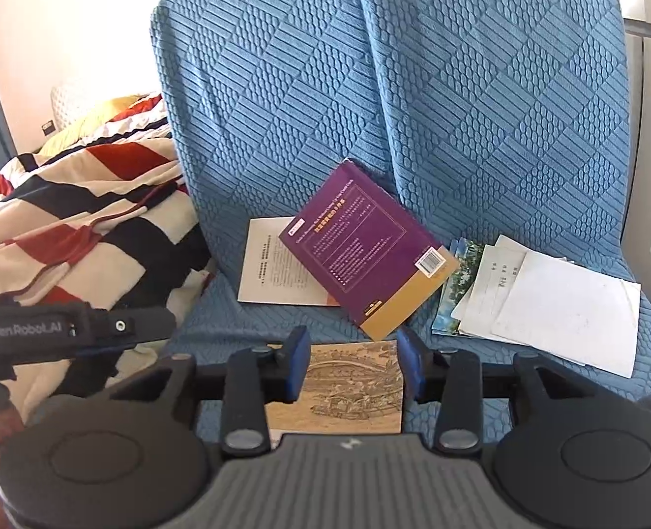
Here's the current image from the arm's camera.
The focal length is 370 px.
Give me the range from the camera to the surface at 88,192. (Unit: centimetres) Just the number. 62
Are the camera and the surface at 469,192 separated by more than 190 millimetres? yes
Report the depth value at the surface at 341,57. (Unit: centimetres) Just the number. 42
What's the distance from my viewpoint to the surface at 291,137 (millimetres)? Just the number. 511
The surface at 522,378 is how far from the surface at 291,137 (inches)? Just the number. 19
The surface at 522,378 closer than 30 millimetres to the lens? no
